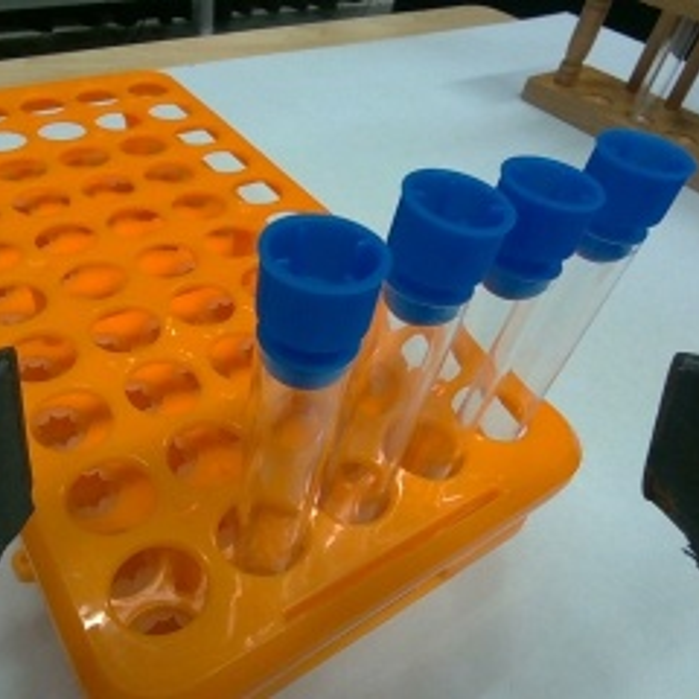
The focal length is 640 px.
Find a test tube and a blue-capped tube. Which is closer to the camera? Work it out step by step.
Test tube: pixel (324, 260), depth ≈ 8.0 cm
Blue-capped tube: pixel (639, 167), depth ≈ 10.3 cm
Depths: 8.0 < 10.3
Closer: test tube
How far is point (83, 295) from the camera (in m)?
0.18
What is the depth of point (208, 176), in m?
0.22
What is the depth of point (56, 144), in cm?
23.0
